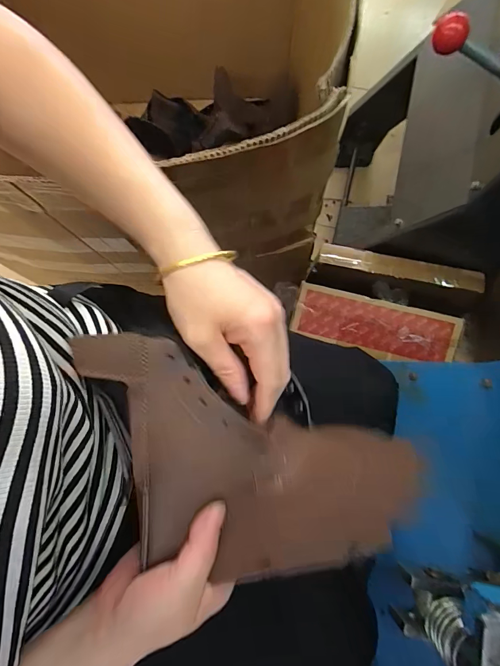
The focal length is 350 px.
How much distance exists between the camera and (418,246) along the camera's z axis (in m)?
0.72

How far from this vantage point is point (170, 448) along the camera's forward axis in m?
0.25

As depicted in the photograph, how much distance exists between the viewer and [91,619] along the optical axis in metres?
0.24

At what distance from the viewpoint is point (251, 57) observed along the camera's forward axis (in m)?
1.02

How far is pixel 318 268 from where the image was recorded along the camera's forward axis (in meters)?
0.86

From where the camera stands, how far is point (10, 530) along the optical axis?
0.15 m

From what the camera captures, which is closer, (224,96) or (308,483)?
(308,483)

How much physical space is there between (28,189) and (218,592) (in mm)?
409

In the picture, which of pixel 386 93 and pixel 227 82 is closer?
pixel 386 93

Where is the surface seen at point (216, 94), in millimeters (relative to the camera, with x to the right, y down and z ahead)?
(-105, -749, 1113)

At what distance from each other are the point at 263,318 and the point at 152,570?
179 mm

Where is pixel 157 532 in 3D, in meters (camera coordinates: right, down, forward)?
(-0.062, 0.135, 0.239)

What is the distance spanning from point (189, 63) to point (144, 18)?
15.3 cm

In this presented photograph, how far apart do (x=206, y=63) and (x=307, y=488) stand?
3.936 ft

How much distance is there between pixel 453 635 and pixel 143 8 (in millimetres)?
1285

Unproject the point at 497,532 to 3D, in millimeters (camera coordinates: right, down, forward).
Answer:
(291, 235, 417)

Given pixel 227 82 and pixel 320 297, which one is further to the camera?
pixel 227 82

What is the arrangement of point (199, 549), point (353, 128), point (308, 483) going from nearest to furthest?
point (199, 549) < point (308, 483) < point (353, 128)

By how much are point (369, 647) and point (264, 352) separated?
16.40 inches

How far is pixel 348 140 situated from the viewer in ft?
3.54

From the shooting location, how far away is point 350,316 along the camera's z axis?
718mm

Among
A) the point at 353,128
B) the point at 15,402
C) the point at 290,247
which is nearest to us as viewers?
the point at 15,402

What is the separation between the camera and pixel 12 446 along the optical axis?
15.2cm
